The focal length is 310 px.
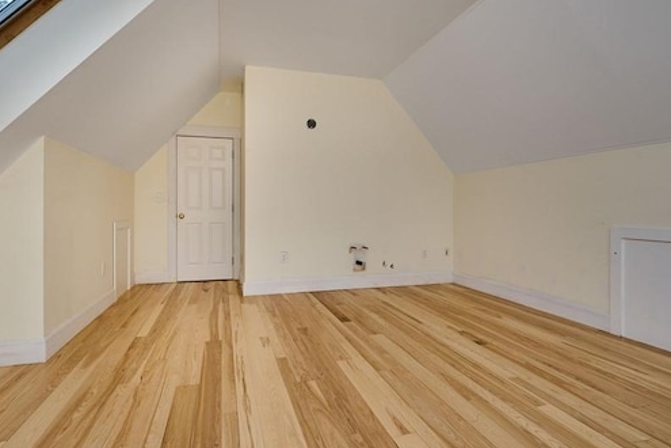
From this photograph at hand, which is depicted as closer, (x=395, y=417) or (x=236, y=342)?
(x=395, y=417)

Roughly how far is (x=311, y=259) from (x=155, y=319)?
5.27ft

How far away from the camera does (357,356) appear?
6.20 ft

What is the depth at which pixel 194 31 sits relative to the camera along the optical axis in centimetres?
225

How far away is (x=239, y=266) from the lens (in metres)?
3.94

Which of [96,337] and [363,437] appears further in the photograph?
[96,337]

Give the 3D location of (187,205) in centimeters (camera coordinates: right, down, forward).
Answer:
(-188, -23, 377)

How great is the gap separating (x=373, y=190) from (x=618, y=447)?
2.78 m

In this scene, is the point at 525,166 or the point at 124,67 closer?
the point at 124,67

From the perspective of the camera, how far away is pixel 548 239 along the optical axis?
2.88 m

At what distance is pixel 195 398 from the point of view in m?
1.40

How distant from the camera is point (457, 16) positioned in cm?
243

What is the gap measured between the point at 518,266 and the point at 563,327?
751 mm

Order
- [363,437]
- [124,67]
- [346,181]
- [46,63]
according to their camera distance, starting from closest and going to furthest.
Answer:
[363,437] → [46,63] → [124,67] → [346,181]

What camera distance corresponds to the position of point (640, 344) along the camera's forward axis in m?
2.24

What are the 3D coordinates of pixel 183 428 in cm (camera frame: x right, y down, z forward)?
(-61, 81, 119)

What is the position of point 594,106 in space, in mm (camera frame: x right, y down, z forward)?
(1742, -800, 2279)

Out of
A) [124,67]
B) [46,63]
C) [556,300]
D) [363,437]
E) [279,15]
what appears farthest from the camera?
[556,300]

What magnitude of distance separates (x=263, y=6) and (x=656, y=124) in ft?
8.83

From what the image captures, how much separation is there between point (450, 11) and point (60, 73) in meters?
2.52

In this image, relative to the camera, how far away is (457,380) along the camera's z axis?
1.65 m

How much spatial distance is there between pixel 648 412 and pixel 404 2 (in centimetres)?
264

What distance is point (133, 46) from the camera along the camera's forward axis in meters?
1.79
